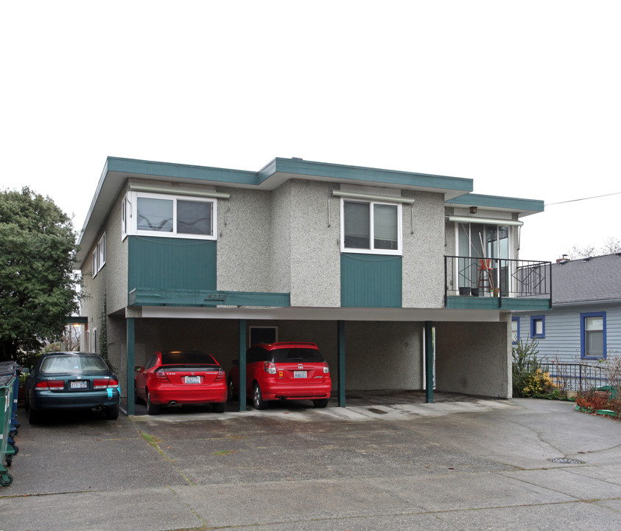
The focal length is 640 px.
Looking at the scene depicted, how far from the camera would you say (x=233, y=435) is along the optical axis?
37.7ft

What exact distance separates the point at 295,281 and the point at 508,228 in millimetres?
7352

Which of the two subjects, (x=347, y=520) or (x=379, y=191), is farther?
(x=379, y=191)

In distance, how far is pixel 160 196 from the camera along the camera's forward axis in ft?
48.9

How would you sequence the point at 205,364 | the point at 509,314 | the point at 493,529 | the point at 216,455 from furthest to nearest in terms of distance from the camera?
the point at 509,314
the point at 205,364
the point at 216,455
the point at 493,529

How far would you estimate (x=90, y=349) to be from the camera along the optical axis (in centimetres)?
2492

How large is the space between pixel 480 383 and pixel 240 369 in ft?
24.7

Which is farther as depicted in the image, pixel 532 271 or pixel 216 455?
pixel 532 271

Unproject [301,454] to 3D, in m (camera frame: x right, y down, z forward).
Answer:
(-0.14, 2.92, 9.94)

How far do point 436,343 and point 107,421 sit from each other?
11390 millimetres

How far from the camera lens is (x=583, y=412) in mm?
15289

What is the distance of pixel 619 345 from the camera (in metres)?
21.3

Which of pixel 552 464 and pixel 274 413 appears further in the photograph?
pixel 274 413

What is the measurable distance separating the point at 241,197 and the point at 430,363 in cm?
644

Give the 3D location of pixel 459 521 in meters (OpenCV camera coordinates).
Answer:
(1.48, 2.54, 6.39)

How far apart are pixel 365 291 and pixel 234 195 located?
3974 mm

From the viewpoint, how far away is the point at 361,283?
50.4 ft

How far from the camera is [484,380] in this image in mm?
18422

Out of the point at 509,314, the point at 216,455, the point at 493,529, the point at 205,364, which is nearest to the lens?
the point at 493,529

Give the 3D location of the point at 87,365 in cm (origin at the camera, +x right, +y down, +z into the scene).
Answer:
(-441, 197, 1270)

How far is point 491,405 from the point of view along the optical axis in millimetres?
16375

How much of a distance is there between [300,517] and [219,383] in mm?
7514

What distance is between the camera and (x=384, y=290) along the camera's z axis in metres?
15.6
